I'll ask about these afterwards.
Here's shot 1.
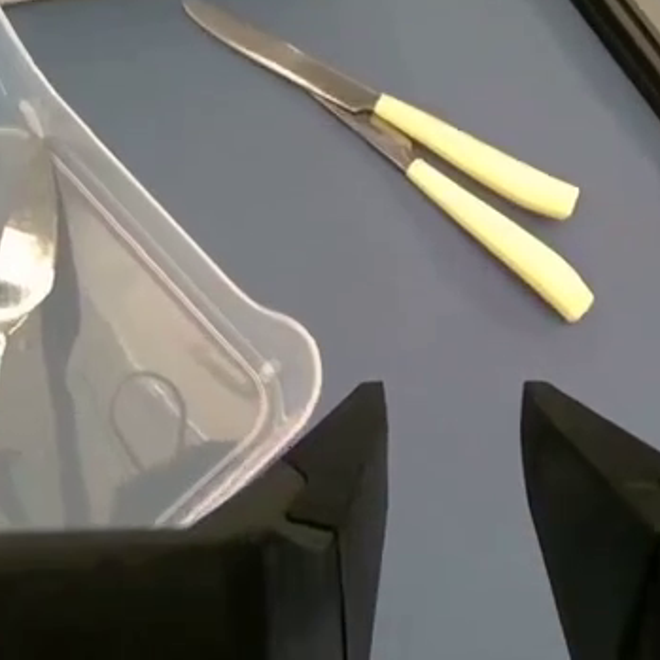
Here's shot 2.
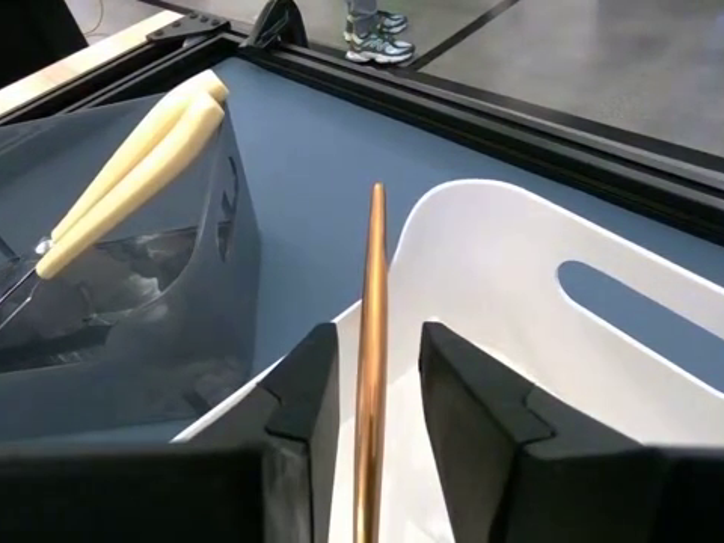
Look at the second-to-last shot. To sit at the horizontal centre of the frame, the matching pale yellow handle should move left.
